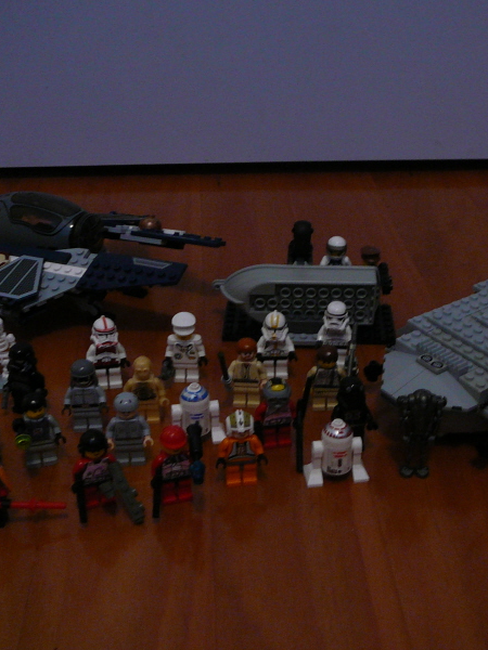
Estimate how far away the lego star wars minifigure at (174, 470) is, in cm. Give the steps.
Endpoints: (196, 423), (154, 518)
Actual span: about 5.0 cm
Span in the image = sqrt((196 - 154)^2 + (518 - 423)^2) = 104 px
Focal length: about 880 px
Depth = focal length * actual span / span in the image = 880 * 5.0 / 104 = 42.3 cm
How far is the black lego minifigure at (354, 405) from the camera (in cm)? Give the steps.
Endpoints: (342, 378), (364, 442)
Actual span: about 3.7 cm
Span in the image = sqrt((364 - 342)^2 + (442 - 378)^2) = 68 px
Depth = focal length * actual span / span in the image = 880 * 3.7 / 68 = 47.9 cm
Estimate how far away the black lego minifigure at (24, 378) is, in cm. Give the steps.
Endpoints: (29, 343), (18, 414)
Actual span: about 4.1 cm
Span in the image = sqrt((29 - 18)^2 + (414 - 343)^2) = 72 px
Depth = focal length * actual span / span in the image = 880 * 4.1 / 72 = 50.1 cm
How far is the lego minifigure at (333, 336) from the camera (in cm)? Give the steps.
Endpoints: (336, 300), (344, 369)
Actual span: about 4.4 cm
Span in the image = sqrt((344 - 336)^2 + (369 - 300)^2) = 69 px
Depth = focal length * actual span / span in the image = 880 * 4.4 / 69 = 56.1 cm
